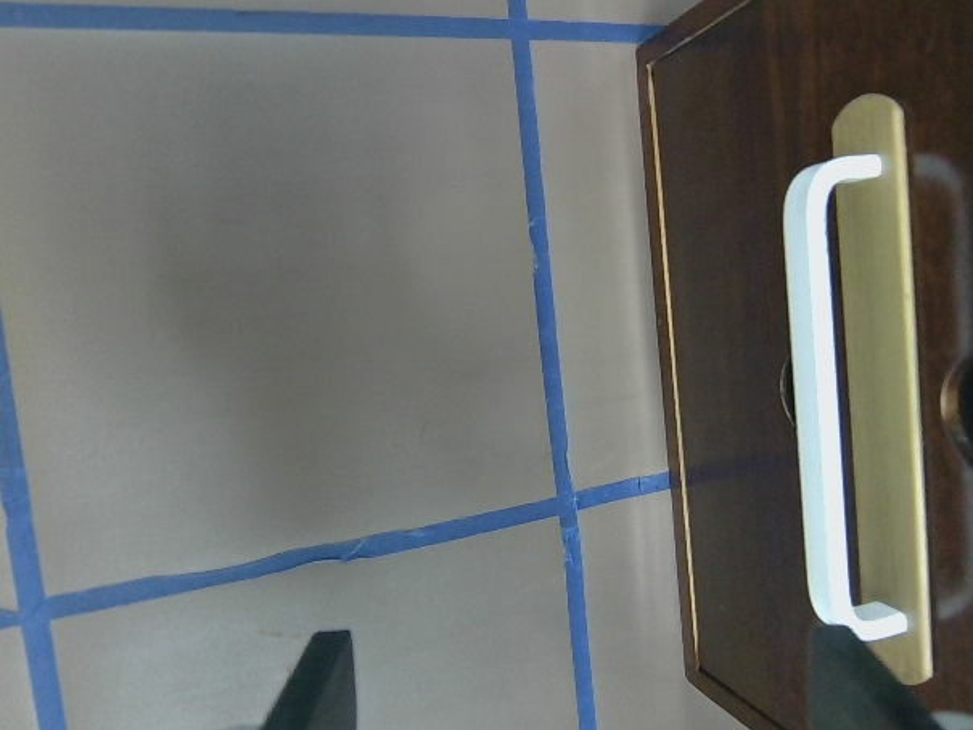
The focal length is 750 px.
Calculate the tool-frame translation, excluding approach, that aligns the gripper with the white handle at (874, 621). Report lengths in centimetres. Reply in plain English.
The sideways and vertical offset from the gripper's axis to the white handle at (874, 621) is 10.9 centimetres to the right and 3.7 centimetres down.
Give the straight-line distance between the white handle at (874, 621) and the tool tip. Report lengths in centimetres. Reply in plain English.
The straight-line distance between the gripper tips and the white handle at (874, 621) is 14.8 centimetres.
